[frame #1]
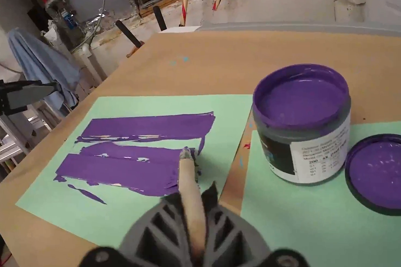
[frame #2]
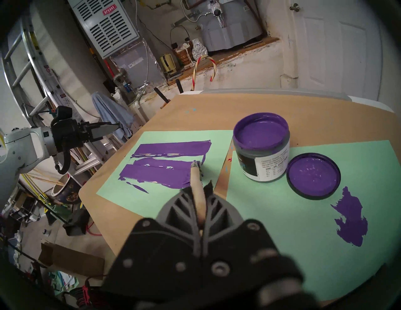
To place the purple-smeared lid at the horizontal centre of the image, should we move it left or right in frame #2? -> Left.
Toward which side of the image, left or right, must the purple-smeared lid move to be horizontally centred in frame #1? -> Left.
